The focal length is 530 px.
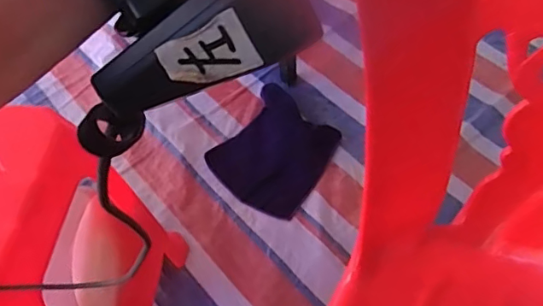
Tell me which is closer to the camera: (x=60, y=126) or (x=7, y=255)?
(x=7, y=255)

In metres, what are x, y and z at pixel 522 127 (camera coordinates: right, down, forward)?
(0.289, -0.029, 0.604)

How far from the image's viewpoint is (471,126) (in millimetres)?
1175

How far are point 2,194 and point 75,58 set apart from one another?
32.37 inches

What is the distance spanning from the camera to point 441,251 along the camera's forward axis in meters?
0.399

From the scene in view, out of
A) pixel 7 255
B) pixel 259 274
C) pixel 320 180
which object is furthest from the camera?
pixel 320 180

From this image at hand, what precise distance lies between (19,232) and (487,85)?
3.492 ft

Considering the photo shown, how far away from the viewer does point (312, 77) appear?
1.299 meters

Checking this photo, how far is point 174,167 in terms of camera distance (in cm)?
118.3

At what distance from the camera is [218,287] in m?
0.996

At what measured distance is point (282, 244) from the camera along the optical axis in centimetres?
106.0

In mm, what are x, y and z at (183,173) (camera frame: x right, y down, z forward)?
(-196, 45, 1176)

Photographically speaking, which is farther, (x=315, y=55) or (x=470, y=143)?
(x=315, y=55)

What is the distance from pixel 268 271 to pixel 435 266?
64.3cm

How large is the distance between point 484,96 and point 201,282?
29.58 inches

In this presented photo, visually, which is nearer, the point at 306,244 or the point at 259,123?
the point at 306,244

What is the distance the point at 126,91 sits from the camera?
170 mm

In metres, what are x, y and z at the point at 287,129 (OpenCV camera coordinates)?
(0.036, -0.053, 1.184)

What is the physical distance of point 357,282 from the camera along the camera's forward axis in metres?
0.393

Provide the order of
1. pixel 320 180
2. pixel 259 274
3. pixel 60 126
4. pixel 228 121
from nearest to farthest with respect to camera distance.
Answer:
1. pixel 60 126
2. pixel 259 274
3. pixel 320 180
4. pixel 228 121

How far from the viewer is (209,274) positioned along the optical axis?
3.323 ft

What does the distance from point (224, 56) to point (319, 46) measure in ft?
3.683

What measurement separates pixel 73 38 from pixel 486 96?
117.3cm
